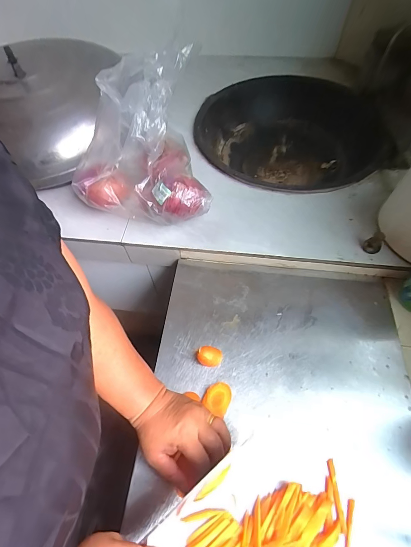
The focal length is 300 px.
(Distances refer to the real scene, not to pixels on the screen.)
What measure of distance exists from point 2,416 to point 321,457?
399mm

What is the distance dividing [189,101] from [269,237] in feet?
1.512

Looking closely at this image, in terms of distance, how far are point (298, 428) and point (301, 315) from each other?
0.178 m

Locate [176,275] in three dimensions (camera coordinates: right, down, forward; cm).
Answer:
(-5.8, 0.5, 58.3)

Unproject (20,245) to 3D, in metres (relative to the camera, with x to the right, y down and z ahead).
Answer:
(-0.107, -0.016, 0.170)

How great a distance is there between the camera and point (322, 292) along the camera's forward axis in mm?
539

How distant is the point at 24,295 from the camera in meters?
0.171

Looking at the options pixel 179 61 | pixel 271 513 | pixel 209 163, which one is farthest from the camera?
pixel 209 163

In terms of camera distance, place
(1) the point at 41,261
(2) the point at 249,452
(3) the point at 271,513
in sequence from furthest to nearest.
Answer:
(2) the point at 249,452
(3) the point at 271,513
(1) the point at 41,261

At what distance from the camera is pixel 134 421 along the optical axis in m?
0.374

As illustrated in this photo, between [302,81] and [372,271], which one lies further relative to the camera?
[302,81]

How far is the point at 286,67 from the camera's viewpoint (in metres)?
0.786

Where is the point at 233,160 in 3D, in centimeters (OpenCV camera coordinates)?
(8.5, -34.5, 90.0)

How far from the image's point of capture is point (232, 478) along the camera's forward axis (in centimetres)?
38.2

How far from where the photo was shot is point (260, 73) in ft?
2.604

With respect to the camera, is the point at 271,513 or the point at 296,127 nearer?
the point at 271,513

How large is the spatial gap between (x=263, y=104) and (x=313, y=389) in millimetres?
725

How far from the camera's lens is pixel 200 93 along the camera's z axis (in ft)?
2.536

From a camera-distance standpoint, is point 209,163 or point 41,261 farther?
point 209,163

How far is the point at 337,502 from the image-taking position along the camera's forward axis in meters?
0.367

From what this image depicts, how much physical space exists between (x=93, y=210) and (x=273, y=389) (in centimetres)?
46.2

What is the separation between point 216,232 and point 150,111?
0.798 ft

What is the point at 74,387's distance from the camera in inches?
7.08
